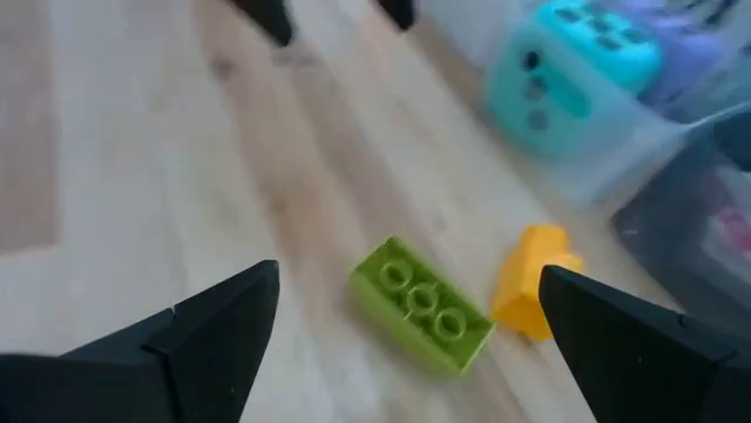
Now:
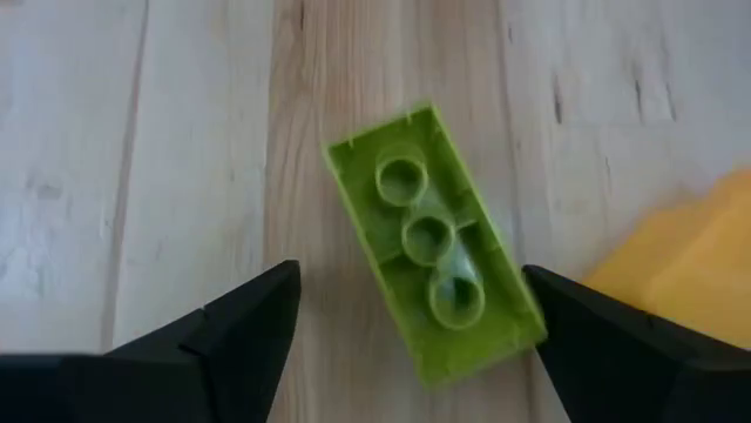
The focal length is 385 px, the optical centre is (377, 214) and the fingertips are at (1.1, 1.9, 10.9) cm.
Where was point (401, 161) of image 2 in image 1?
[389, 267]
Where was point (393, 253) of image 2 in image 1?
[407, 314]
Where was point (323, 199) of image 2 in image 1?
[339, 311]
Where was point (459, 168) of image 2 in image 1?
[419, 262]
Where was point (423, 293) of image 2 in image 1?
[428, 329]
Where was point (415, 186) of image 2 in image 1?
[401, 278]
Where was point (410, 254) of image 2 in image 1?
[413, 312]
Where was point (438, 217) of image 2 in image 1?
[420, 289]
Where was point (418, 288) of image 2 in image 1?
[425, 328]
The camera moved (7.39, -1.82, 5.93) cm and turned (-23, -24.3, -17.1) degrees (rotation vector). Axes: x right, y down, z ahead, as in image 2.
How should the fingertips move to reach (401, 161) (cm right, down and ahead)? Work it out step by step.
Same point in image 1: (389, 267)
Lens distortion: small
With the camera's turn undone = (389, 267) rotated by (23, 24.3, 17.1) degrees = (574, 136)
Disparity in x = 574 - 401 = 173 px
Pixels from centre = 574 - 377 = 197 px
Depth = (focal length · move right - pixels from centre · move ahead) / disparity = (385 · 7.39 - 197 · 5.93) / 173 = (2845.15 - 1168.21) / 173 = 1676.94 / 173 = 9.7 cm
Right of the camera = (x - centre x) · depth / focal length = (401 - 377) · 9.7 / 385 = 0.6 cm
Down from the camera = (y - centre y) · depth / focal length = (161 - 214) · 9.7 / 385 = -1.3 cm
Offset = (right, down, depth) - fingertips = (0.6, -1.3, 9.7) - (1.1, 1.9, 10.9) = (-0.5, -3.2, -1.2) cm
Between the fingers? no
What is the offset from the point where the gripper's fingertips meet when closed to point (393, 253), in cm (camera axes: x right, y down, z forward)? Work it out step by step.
Same point in image 1: (407, 314)
Lens distortion: small
With the camera's turn undone = (407, 314) rotated by (23, 24.3, 17.1) degrees = (573, 191)
Disparity in x = 573 - 393 = 180 px
Pixels from centre = 573 - 377 = 196 px
Depth = (focal length · move right - pixels from centre · move ahead) / disparity = (385 · 7.39 - 196 · 5.93) / 180 = (2845.15 - 1162.28) / 180 = 1682.87 / 180 = 9.3 cm
Right of the camera = (x - centre x) · depth / focal length = (393 - 377) · 9.3 / 385 = 0.4 cm
Down from the camera = (y - centre y) · depth / focal length = (253 - 214) · 9.3 / 385 = 0.9 cm
Offset = (right, down, depth) - fingertips = (0.4, 0.9, 9.3) - (1.1, 1.9, 10.9) = (-0.7, -1.0, -1.6) cm
Between the fingers? maybe
